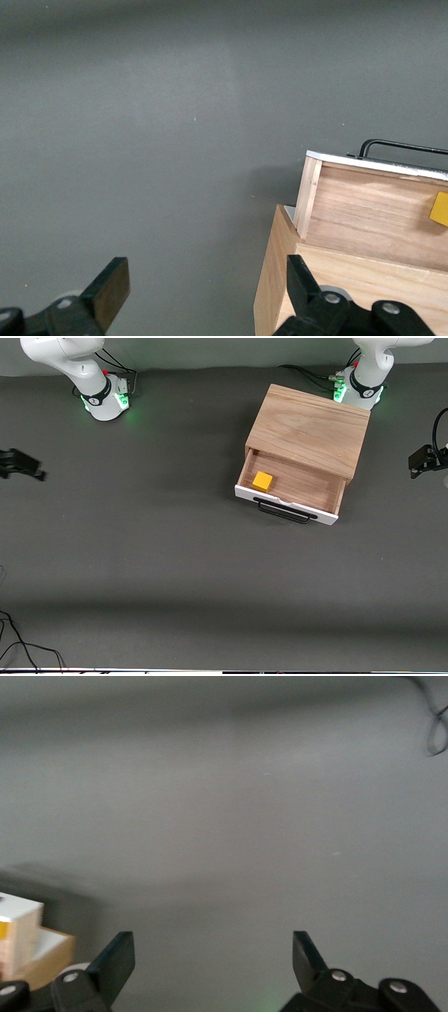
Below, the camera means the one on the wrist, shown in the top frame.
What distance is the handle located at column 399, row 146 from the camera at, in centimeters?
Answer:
Estimated at 42.0 cm.
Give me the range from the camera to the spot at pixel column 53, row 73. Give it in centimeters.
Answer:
Around 56.0 cm.
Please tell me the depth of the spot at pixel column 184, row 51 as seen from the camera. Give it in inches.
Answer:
The spot at pixel column 184, row 51 sits about 21.2 in away.
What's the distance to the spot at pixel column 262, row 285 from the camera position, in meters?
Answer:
Roughly 0.561 m from the viewpoint.
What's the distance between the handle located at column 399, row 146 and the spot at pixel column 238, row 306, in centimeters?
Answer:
~47.1 cm
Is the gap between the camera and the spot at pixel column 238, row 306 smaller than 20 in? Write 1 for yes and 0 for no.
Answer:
0
